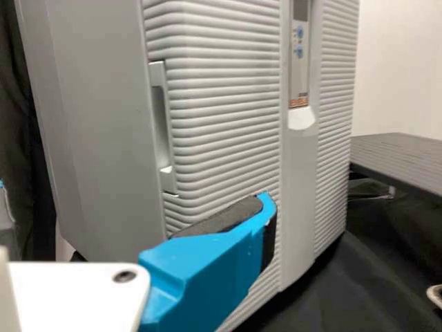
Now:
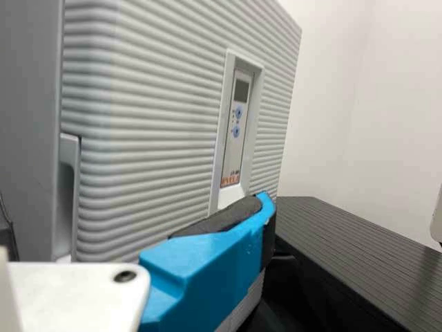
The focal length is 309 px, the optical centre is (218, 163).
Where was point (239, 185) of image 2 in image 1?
[309, 107]
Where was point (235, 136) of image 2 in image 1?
[299, 57]
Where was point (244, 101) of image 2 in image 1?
[305, 19]
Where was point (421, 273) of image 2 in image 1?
out of view
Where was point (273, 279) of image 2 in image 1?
[359, 216]
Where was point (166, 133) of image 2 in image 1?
[233, 52]
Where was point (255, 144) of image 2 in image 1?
[321, 66]
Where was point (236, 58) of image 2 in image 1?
out of view
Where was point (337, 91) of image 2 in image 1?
[416, 16]
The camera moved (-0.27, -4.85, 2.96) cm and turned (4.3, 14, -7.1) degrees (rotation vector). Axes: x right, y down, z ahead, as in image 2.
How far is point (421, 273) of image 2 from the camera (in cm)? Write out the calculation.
In image 1: out of view, so can't triangulate
Depth ≈ 37.8 cm
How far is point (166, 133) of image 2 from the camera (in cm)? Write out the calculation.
In image 1: (233, 52)
Lens distortion: small
With the camera's turn undone = (233, 52) rotated by (-4.3, -14, 7.1) degrees = (170, 74)
Shift in y = 74 - 133 = -59 px
Pixels from centre = 74 - 163 = -89 px
Depth = (focal length × move down - pixels from centre × move ahead) / shift = (309 × (-4.85) - (-89) × 2.96) / (-59) = (-1498.65 - (-263.44)) / (-59) = -1235.21 / (-59) = 20.9 cm
